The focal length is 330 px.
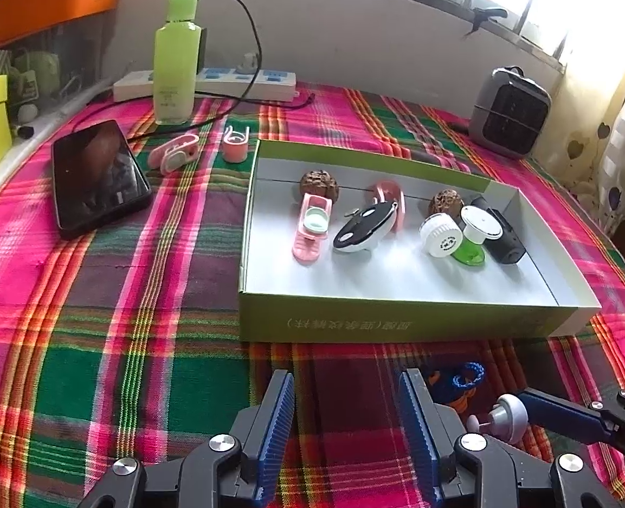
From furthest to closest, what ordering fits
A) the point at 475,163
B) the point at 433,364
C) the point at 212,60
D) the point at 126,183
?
the point at 212,60 > the point at 475,163 > the point at 126,183 > the point at 433,364

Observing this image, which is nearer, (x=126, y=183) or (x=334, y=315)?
(x=334, y=315)

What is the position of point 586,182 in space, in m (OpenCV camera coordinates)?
(0.669, -0.206, 0.613)

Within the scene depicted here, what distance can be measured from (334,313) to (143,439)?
101mm

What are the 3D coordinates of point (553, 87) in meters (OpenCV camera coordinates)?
(0.558, -0.430, 0.576)

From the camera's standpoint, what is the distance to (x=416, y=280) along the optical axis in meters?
0.20

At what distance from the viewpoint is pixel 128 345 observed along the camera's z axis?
0.14 m

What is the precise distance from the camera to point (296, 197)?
24.4 cm

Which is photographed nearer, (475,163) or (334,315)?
(334,315)

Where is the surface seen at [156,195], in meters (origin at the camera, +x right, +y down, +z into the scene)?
(-0.116, -0.046, 0.227)

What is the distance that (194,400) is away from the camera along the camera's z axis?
13.0 centimetres

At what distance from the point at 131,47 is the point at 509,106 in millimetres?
637

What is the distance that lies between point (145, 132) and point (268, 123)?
5.17 inches

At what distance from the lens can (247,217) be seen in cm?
16.8

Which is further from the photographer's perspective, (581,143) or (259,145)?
(581,143)

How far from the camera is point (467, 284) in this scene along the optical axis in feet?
0.69

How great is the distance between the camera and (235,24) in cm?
47.9

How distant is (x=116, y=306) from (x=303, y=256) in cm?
11.1

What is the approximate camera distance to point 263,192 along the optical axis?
0.24 m

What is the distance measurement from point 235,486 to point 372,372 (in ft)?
0.34

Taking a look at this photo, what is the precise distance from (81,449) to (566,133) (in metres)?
0.91

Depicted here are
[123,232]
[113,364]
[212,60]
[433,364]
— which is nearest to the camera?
[113,364]

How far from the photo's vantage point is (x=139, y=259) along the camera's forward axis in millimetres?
182
